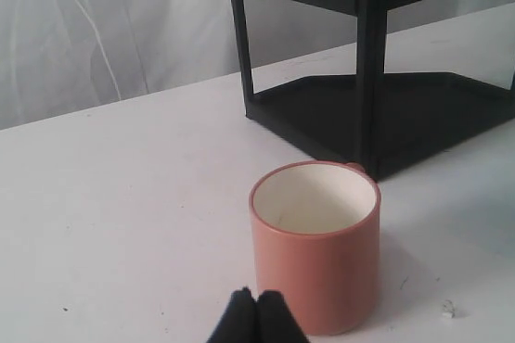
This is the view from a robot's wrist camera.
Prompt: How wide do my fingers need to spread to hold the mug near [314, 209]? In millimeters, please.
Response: Just about 77 mm.

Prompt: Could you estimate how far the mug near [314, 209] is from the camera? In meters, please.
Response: 0.327 m from the camera.

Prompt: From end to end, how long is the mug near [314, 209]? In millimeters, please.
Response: Around 112 mm, longest side.

